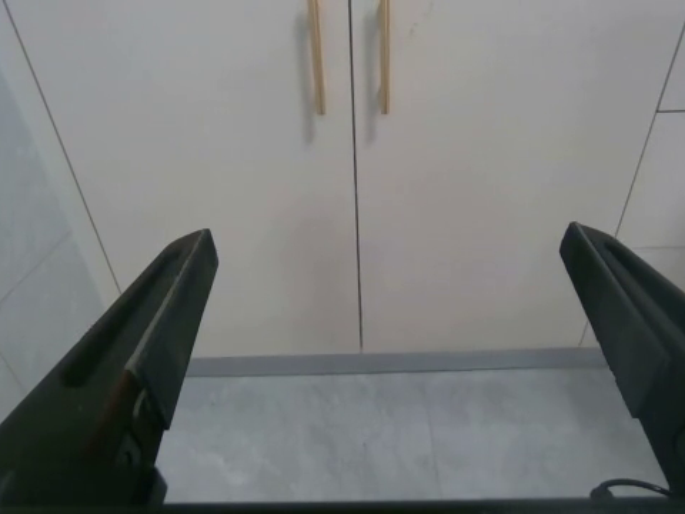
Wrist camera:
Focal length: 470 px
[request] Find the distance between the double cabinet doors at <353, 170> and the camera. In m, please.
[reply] 0.670 m
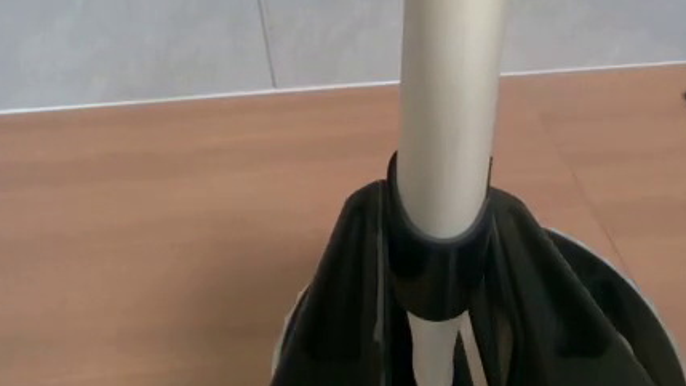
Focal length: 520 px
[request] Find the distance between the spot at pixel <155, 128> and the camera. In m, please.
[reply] 0.612 m
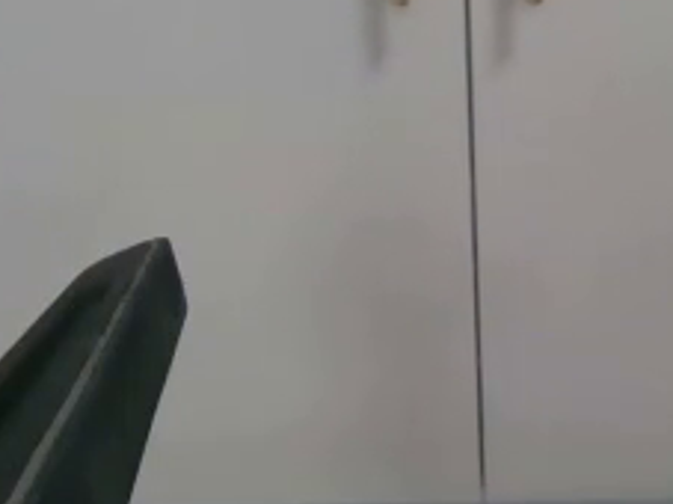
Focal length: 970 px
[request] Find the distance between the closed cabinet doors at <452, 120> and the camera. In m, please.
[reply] 0.667 m
